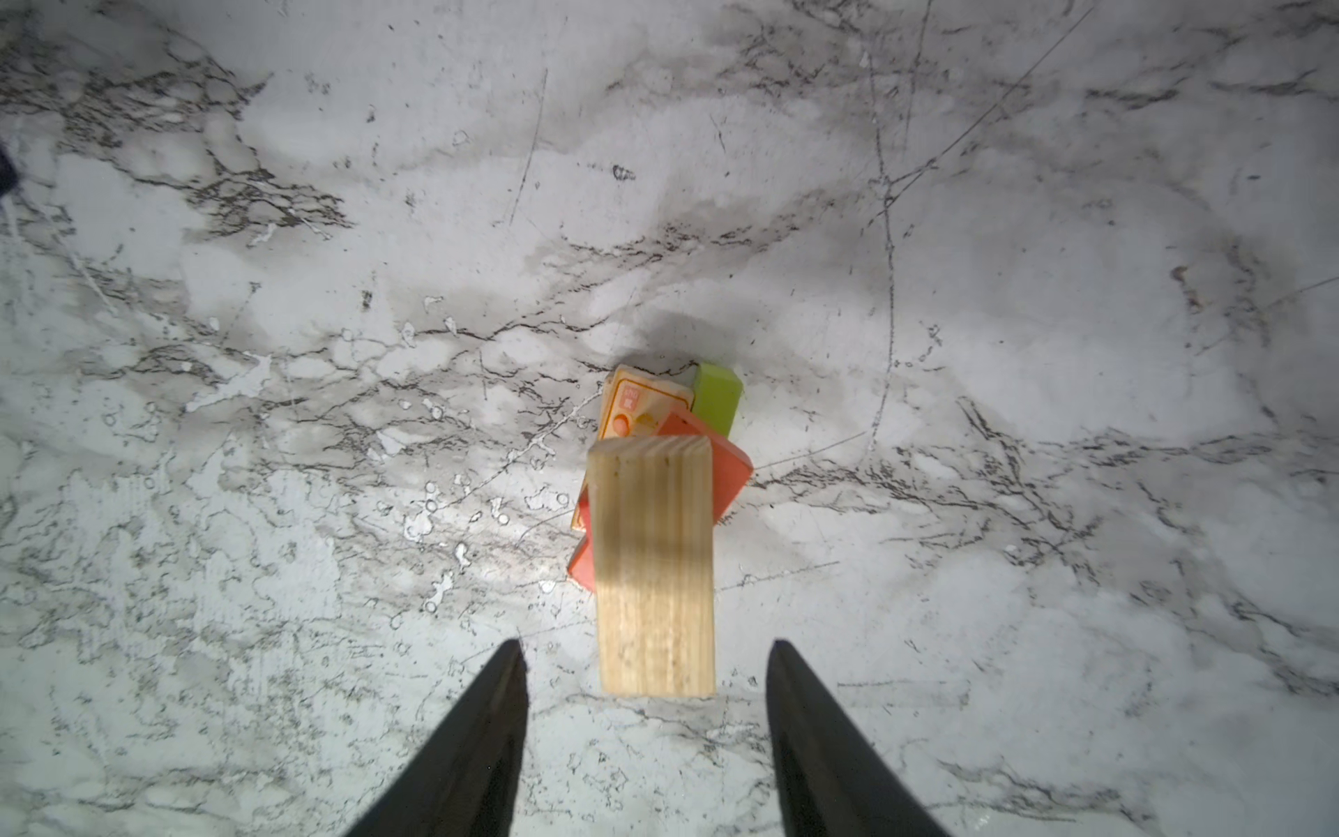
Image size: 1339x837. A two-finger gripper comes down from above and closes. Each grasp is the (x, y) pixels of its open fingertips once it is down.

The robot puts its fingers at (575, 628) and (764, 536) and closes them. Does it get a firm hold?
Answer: Yes

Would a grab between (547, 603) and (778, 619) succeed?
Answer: Yes

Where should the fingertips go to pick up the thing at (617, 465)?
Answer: [[575, 522], [744, 521]]

